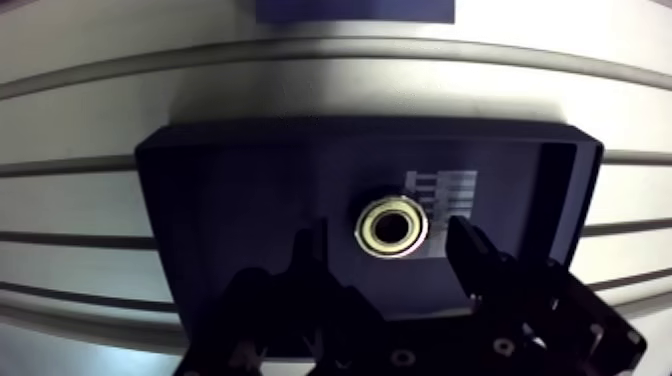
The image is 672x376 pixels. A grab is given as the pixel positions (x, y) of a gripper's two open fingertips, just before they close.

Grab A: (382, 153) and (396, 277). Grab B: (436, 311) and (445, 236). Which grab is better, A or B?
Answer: A

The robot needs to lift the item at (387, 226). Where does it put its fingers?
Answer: [[335, 235], [445, 205]]

